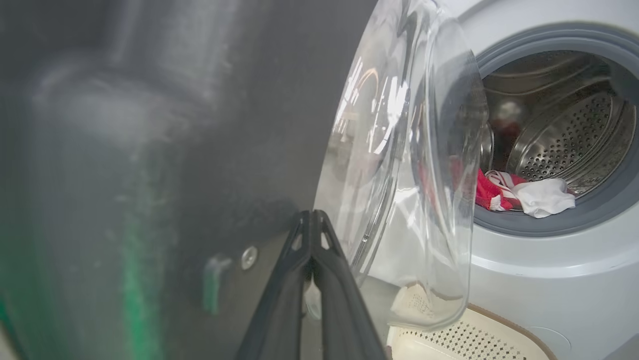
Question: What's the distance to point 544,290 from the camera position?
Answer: 45.0 centimetres.

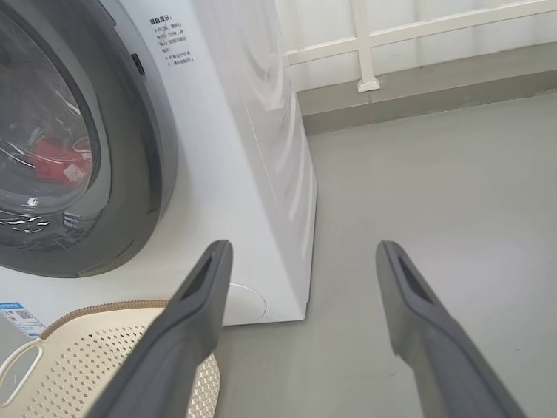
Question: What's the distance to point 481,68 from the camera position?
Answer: 122.9 centimetres.

